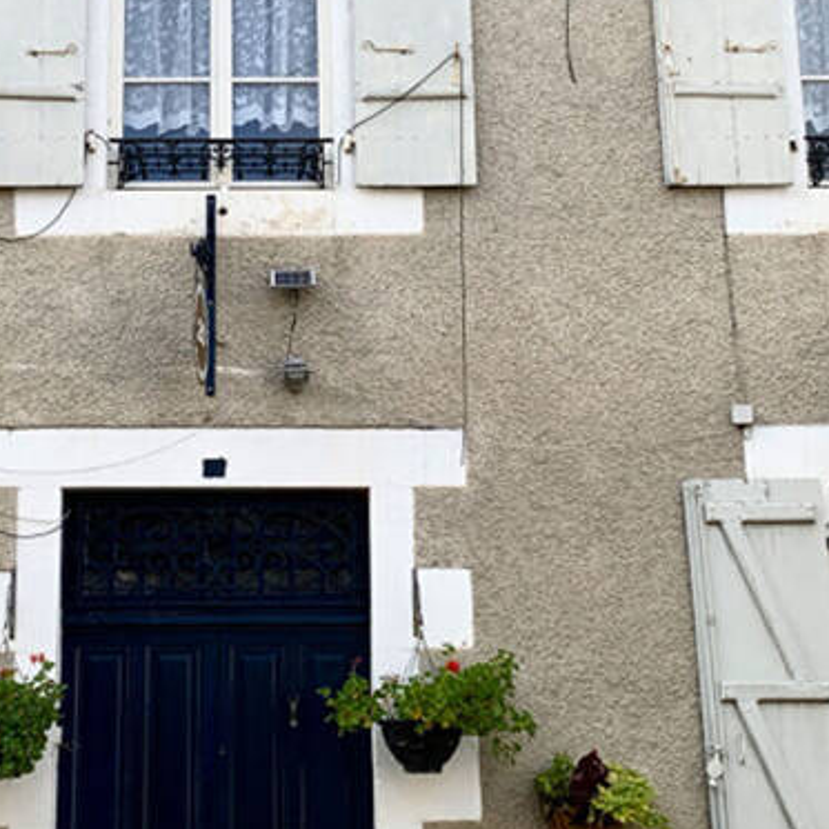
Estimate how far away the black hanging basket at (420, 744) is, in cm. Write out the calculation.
Opposite edges: (378, 730), (461, 743)
Actual size ~ 30.0 cm
Apparent size = sqrt((461 - 378)**2 + (743 - 730)**2) = 84 px
Focal length ~ 1750 px
Distance = focal length * actual size / apparent size = 1750 * 30.0 / 84 = 625.0 cm
